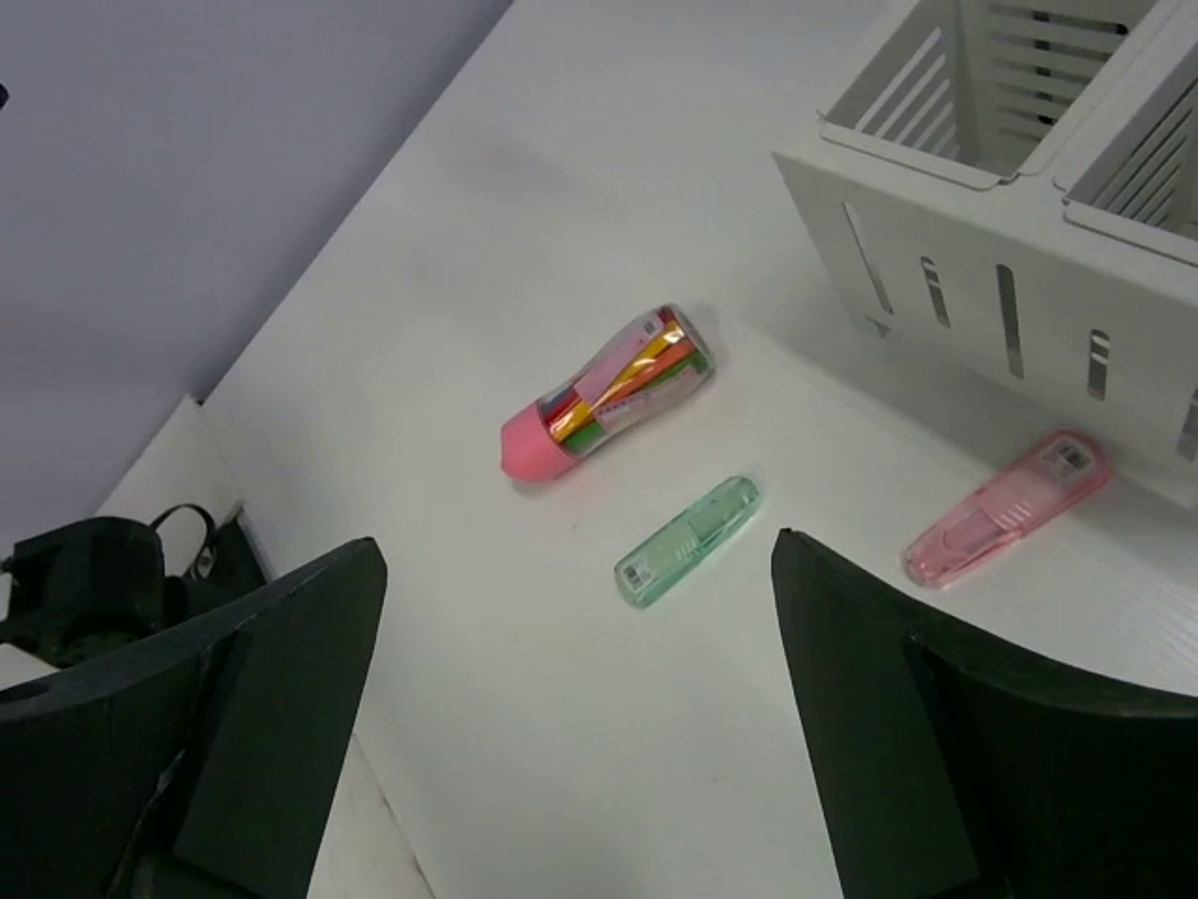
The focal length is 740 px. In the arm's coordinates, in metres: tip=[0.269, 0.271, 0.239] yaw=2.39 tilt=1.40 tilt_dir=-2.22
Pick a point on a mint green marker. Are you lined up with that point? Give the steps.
Mint green marker: pixel (659, 562)
Where the gripper would land if lowered straight down: (845, 708)
Gap right in the picture ≈ -0.076 m
Gap up in the picture ≈ 0.075 m
Picture right, in the arm's axes = (cos(yaw), sin(yaw)) = (cos(2.39), sin(2.39)) = (-0.731, 0.683)
Picture up, in the arm's axes = (-sin(yaw), cos(yaw)) = (-0.683, -0.731)
Move = gap right * picture right + gap up * picture up = -0.076 * (-0.731, 0.683) + 0.075 * (-0.683, -0.731) = (0.004, -0.107) m
Target = tip + move = (0.269, 0.271) + (0.004, -0.107) = (0.273, 0.164) m
Distance to move = sqrt(0.004^2 + (-0.107)^2) = 0.107 m
Lined up (within 0.02 m)? 0.107 >= 0.02, so no
